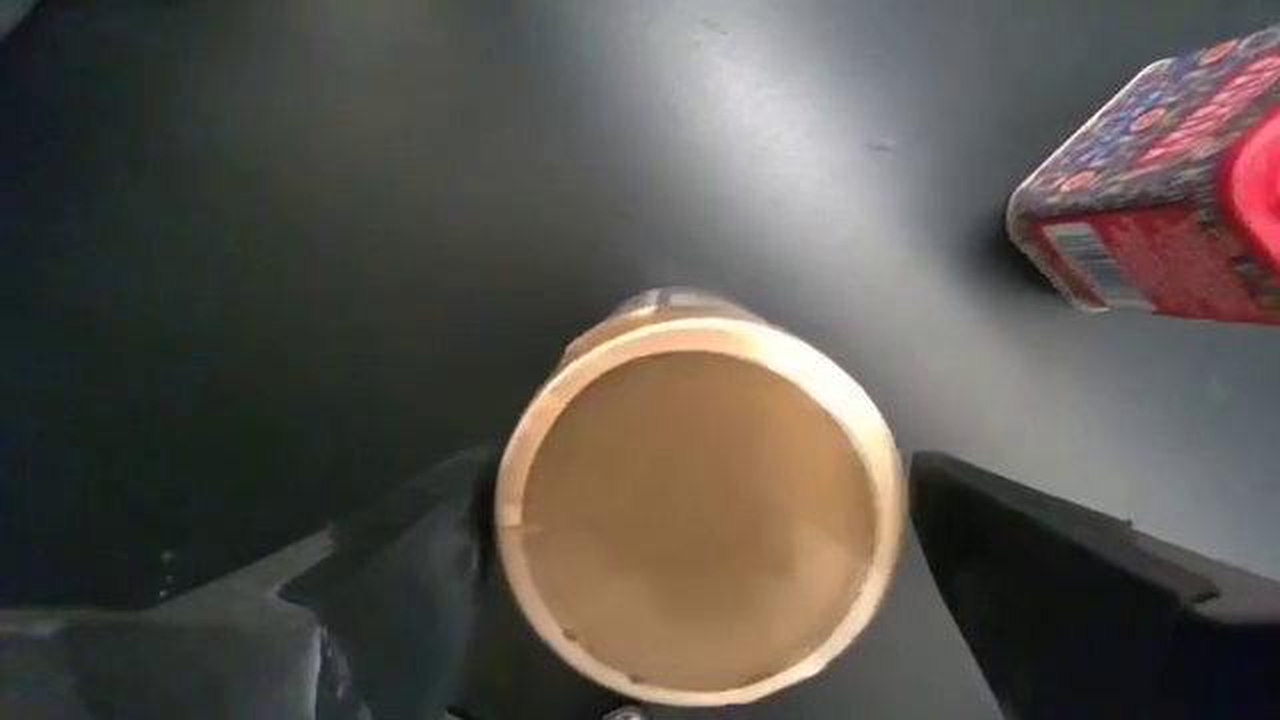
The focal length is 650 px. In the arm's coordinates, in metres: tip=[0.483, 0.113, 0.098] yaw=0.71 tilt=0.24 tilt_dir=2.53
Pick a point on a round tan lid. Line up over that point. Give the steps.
Round tan lid: at (697, 525)
Spot straight below the gripper: (705, 473)
Offset right in the image ≈ -0.002 m
Offset up in the image ≈ -0.001 m
Image right, in the arm's axes = (cos(yaw), sin(yaw)) = (cos(0.71), sin(0.71)) = (0.758, 0.652)
Image up, in the arm's axes = (-sin(yaw), cos(yaw)) = (-0.652, 0.758)
Move = offset right · image right + offset up · image up = -0.002 · (0.758, 0.652) + (-0.001) · (-0.652, 0.758) = (-0.001, -0.002) m
Goal = tip + move = (0.483, 0.113) + (-0.001, -0.002) = (0.482, 0.111) m
Length of the move = √((-0.001)² + (-0.002)²) = 0.002 m
Lined up before the move (within 0.02 m)? 0.002 < 0.02, so yes
